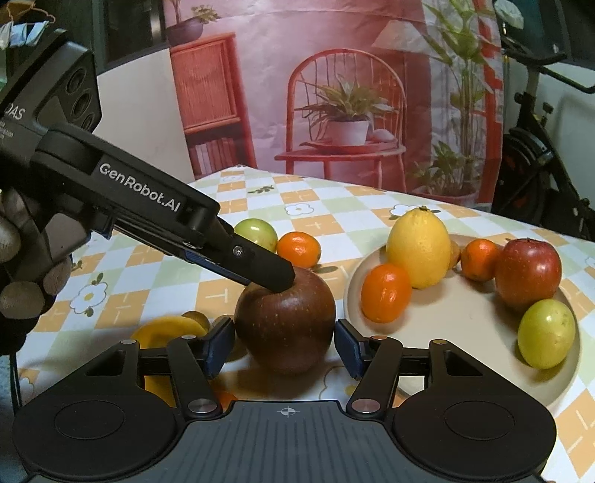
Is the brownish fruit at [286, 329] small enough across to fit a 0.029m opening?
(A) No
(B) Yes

A

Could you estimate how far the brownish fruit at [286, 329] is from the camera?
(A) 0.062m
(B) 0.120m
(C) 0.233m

B

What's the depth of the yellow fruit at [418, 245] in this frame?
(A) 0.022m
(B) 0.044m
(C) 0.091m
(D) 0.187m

D

